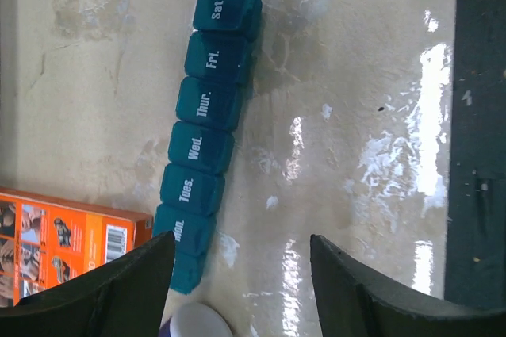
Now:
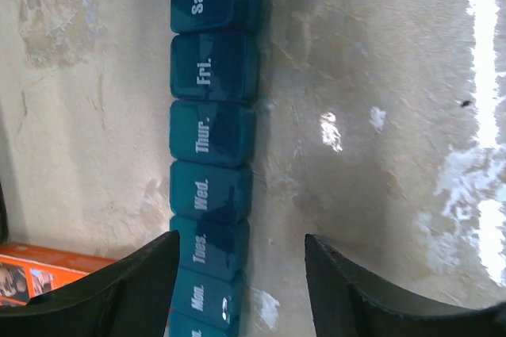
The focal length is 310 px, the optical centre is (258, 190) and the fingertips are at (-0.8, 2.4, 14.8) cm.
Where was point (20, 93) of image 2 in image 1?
[40, 55]
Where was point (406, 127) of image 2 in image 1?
[344, 119]
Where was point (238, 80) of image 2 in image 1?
[236, 69]
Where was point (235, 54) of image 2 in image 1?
[237, 51]
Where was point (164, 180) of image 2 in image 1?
[161, 141]
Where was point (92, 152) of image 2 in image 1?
[100, 113]
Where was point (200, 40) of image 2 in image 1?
[213, 37]
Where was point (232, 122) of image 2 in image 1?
[228, 97]
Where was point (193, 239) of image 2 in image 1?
[183, 182]
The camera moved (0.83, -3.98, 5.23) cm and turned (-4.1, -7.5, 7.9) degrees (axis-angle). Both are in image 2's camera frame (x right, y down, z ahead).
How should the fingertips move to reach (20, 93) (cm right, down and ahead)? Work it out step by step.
In image 1: (40, 55)
Lens distortion: small
Without the rotation = (40, 55) rotated by (4.1, 7.5, -7.9) degrees = (74, 68)
Shift in x = 74 − 20 = 54 px
Pixels from centre = 74 − 258 = -184 px
Depth = (focal length × move right − pixels from centre × move ahead) ÷ shift = (310 × 0.83 − (-184) × 5.23) ÷ 54 = (257.3 − (-962.32)) ÷ 54 = 1219.62 ÷ 54 = 22.6 cm
Right of the camera ≈ -17.7 cm
Down from the camera ≈ -7.1 cm
Offset = (right, down, depth) − fingertips = (-17.7, -7.1, 22.6) − (-0.8, 2.4, 14.8) = (-16.9, -9.5, 7.8) cm
Between the fingers? no
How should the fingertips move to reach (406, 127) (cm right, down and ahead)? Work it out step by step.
In image 1: (344, 119)
Lens distortion: small
Without the rotation = (344, 119) rotated by (4.1, 7.5, -7.9) degrees = (379, 77)
Shift in y = 77 − 127 = -50 px
Pixels from centre = 77 − 190 = -113 px
Depth = (focal length × move down − pixels from centre × move ahead) ÷ shift = (310 × (-3.98) − (-113) × 5.23) ÷ (-50) = (-1233.8 − (-590.99)) ÷ (-50) = -642.81 ÷ (-50) = 12.9 cm
Right of the camera = (x − centre x) × depth ÷ focal length = (406 − 258) × 12.9 ÷ 310 = 6.2 cm
Down from the camera = (y − centre y) × depth ÷ focal length = (127 − 190) × 12.9 ÷ 310 = -2.6 cm
Offset = (right, down, depth) − fingertips = (6.2, -2.6, 12.9) − (-0.8, 2.4, 14.8) = (7.0, -5.0, -1.9) cm
Between the fingers? no
